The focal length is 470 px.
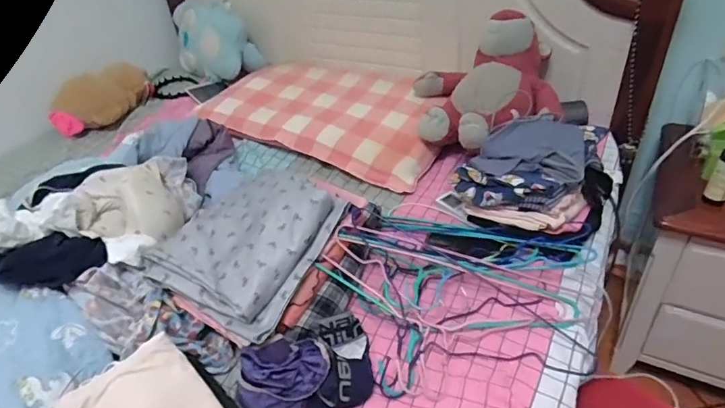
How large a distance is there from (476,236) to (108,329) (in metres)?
0.62

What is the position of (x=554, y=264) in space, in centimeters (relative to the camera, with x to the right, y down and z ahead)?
(31.1, 9.8, 75.3)

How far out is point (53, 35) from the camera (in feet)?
5.26

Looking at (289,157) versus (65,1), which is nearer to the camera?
(289,157)

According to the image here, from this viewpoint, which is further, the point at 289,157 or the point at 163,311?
the point at 289,157

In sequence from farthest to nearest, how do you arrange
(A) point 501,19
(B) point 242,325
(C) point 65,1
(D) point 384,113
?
1. (C) point 65,1
2. (D) point 384,113
3. (A) point 501,19
4. (B) point 242,325

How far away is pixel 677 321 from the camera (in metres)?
1.01

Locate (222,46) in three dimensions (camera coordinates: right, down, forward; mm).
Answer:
(-436, -489, 1457)

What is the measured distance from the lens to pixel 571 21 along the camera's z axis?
104.5cm

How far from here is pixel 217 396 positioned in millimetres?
628

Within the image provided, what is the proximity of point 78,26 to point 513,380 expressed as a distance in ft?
5.75

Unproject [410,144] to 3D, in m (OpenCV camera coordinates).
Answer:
(0.115, -0.141, 1.112)

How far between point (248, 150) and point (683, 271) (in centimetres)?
102.3

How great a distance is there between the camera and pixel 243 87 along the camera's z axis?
132.8cm

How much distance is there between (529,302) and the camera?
2.432 feet

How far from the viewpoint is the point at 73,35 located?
162.2 cm

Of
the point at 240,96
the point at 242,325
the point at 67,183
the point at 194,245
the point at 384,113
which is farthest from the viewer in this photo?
the point at 240,96

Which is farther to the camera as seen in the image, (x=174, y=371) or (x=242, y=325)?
(x=242, y=325)

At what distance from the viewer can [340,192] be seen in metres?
0.83

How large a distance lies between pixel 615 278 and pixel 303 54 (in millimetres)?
1149

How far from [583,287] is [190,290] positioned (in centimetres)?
62.8

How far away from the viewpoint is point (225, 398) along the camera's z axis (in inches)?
25.26

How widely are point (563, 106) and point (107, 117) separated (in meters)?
1.22
